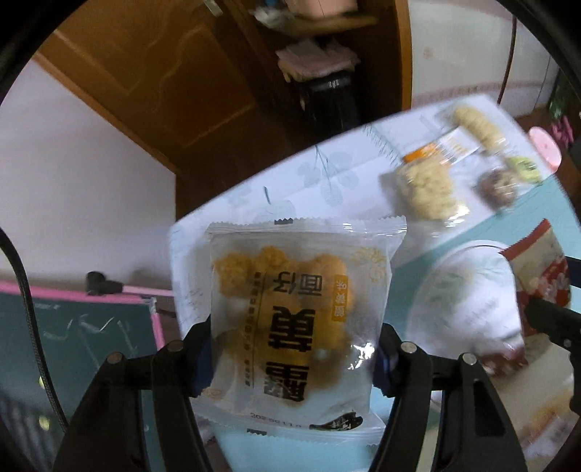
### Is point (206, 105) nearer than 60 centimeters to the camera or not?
Nope.

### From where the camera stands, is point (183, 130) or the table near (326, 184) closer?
The table near (326, 184).

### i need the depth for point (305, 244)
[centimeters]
About 8.8 centimeters.

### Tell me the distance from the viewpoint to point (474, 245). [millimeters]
About 186 millimeters.

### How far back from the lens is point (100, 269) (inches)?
About 24.2 inches.

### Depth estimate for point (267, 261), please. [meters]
About 0.089 meters.

